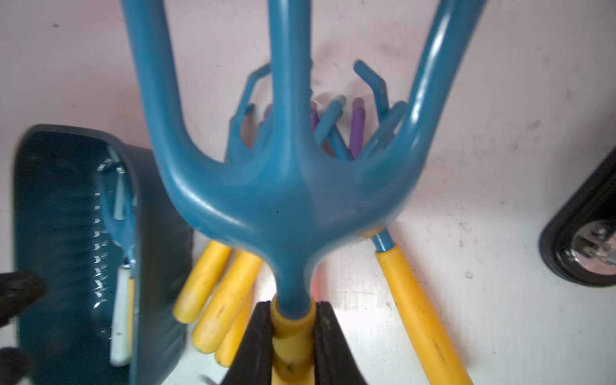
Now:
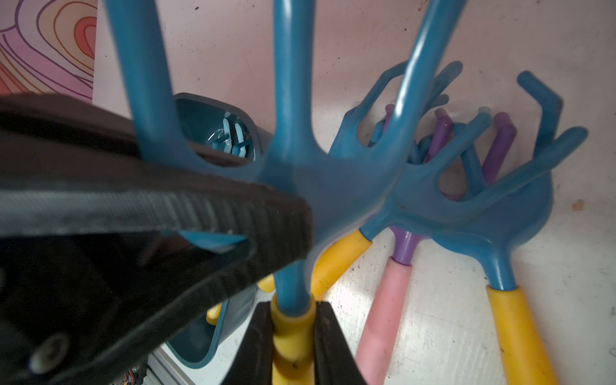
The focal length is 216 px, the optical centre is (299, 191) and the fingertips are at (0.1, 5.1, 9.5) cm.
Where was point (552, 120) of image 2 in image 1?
[383, 99]
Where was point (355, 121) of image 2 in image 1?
[238, 125]
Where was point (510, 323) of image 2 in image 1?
[395, 277]
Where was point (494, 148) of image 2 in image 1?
[353, 127]
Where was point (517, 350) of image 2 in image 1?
[404, 299]
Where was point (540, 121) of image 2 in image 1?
[375, 101]
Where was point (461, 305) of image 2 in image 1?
[365, 274]
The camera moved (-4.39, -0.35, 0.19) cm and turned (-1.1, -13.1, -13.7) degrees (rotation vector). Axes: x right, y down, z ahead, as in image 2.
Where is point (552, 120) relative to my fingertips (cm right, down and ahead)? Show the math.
In image 1: (383, 99)
Lens distortion: small
Corrected for the turn = (383, 99) rotated by (1.1, 13.1, 13.7) degrees = (472, 113)
Parallax in x = 472 − 552 = -80 px
Pixels from centre = 472 − 299 = 173 px
Depth = (focal length × move right − pixels from centre × move ahead) ÷ parallax = (216 × (-4.39) − 173 × 0.19) ÷ (-80) = (-948.24 − 32.87) ÷ (-80) = -981.11 ÷ (-80) = 12.3 cm
Right of the camera ≈ 14.5 cm
Down from the camera ≈ -3.8 cm
Offset = (right, down, depth) − fingertips = (14.5, -3.8, 12.3) − (0.1, 5.1, 9.5) = (14.4, -8.9, 2.8) cm
Is that point where the fingertips would close? no
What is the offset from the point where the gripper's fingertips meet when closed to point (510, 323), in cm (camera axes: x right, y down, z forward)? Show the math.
In image 1: (395, 277)
Lens distortion: small
Corrected for the turn = (395, 277) rotated by (1.1, 13.1, 13.7) degrees = (433, 312)
Parallax in x = 433 − 510 = -77 px
Pixels from centre = 433 − 299 = 134 px
Depth = (focal length × move right − pixels from centre × move ahead) ÷ parallax = (216 × (-4.39) − 134 × 0.19) ÷ (-77) = (-948.24 − 25.46) ÷ (-77) = -973.7 ÷ (-77) = 12.6 cm
Right of the camera ≈ 12.4 cm
Down from the camera ≈ 7.2 cm
Offset = (right, down, depth) − fingertips = (12.4, 7.2, 12.6) − (0.1, 5.1, 9.5) = (12.3, 2.1, 3.1) cm
Is that point where the fingertips would close? no
